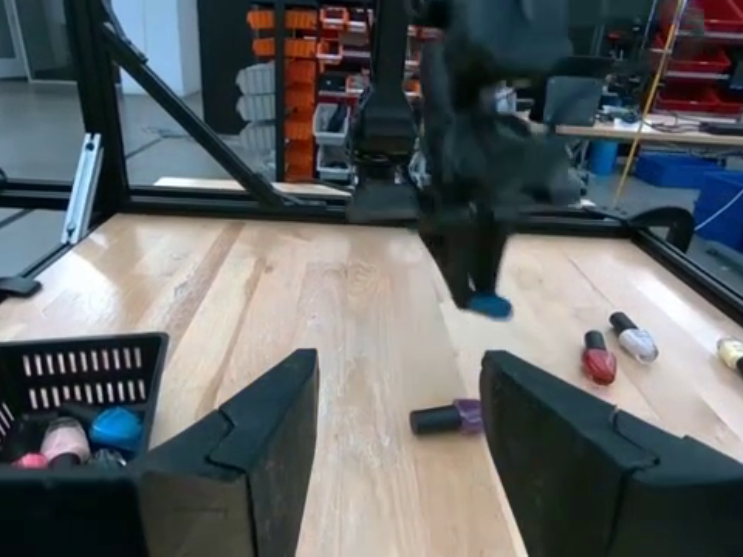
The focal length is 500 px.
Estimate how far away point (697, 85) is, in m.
3.53
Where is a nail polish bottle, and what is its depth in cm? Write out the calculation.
Location: (64, 441)
Opposite edges: (42, 443), (87, 443)
Apparent size = 87 - 42 = 45 px
True size ≈ 2.5 cm
Distance from the camera = focal length · true size / apparent size = 500 · 2.5 / 45 = 27.8 cm
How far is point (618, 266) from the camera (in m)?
0.62
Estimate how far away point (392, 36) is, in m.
0.58
